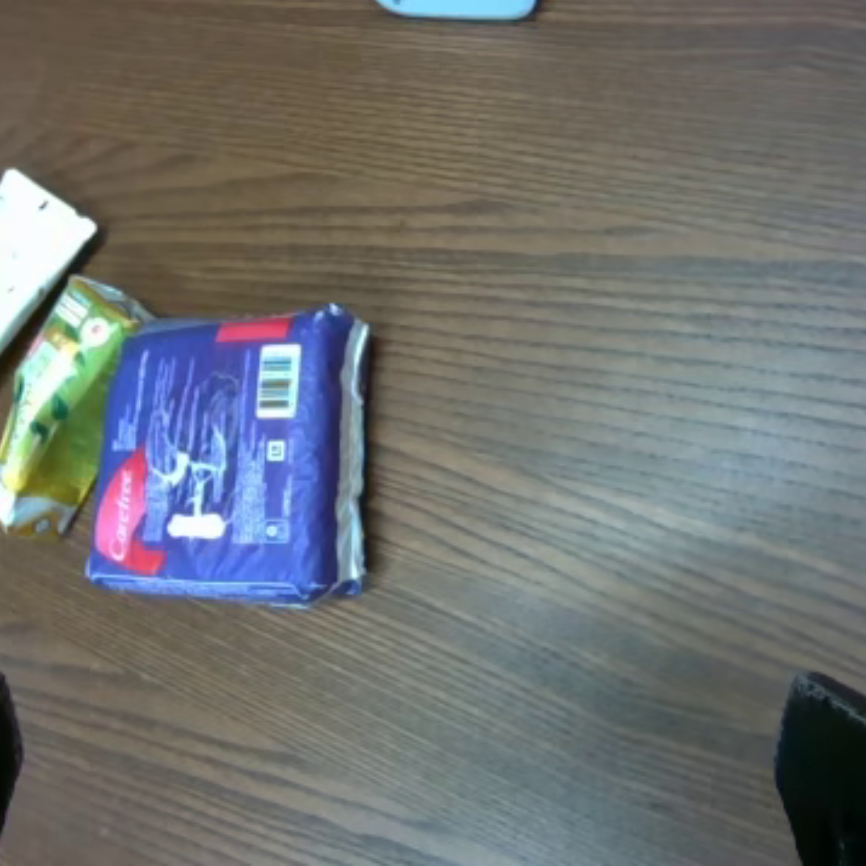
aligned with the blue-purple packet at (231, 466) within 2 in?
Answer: no
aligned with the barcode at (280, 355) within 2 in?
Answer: no
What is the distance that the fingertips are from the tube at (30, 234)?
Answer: around 43.9 cm
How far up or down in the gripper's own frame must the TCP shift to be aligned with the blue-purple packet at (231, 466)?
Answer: 8.7 cm down
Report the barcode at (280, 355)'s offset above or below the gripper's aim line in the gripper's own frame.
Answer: 4.4 cm down
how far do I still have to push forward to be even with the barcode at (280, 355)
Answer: around 25.3 cm
